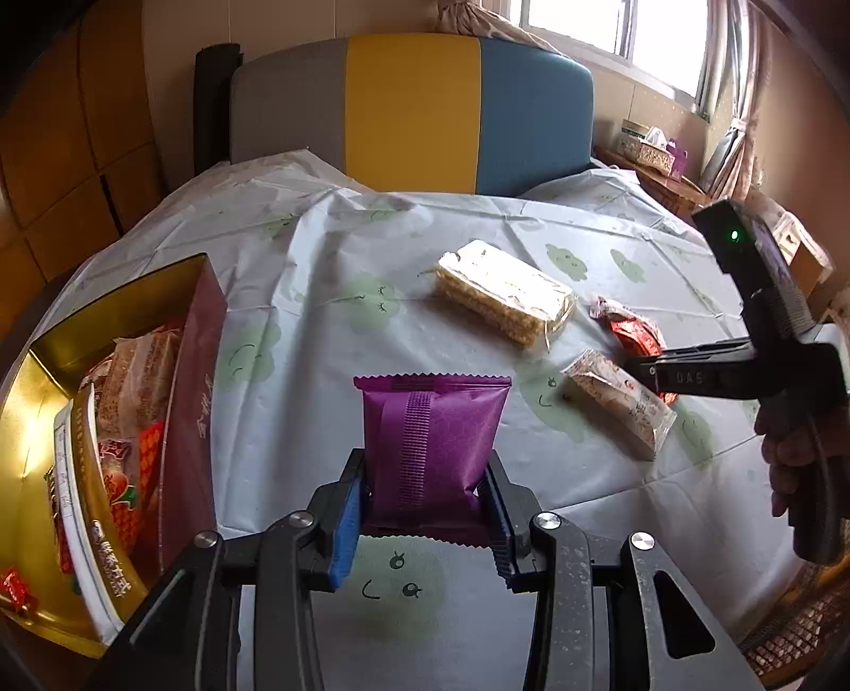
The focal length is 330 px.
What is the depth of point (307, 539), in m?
0.07
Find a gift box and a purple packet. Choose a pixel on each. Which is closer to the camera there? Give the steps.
Gift box: pixel (184, 291), depth ≈ 22.1 cm
Purple packet: pixel (429, 428), depth ≈ 10.1 cm
Compare the depths: 10.1 < 22.1
Closer: purple packet
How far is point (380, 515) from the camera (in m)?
0.10
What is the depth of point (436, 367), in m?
0.21
